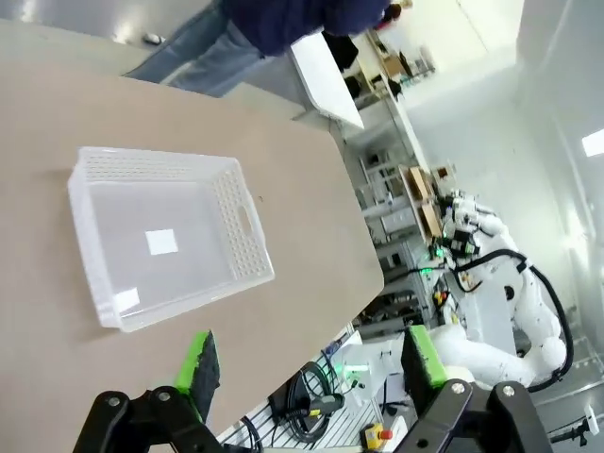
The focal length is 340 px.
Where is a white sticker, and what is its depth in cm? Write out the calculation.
Location: (160, 240)
Endpoints: (160, 230), (163, 253)
Size in the image = sqrt((163 - 160)**2 + (253 - 230)**2) = 23 px
Actual size ~ 3.4 cm
Distance from the camera = focal length * actual size / size in the image = 340 * 3.4 / 23 = 50.3 cm
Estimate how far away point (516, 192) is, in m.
3.870
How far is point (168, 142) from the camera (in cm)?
53.9
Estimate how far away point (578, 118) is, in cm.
243.2
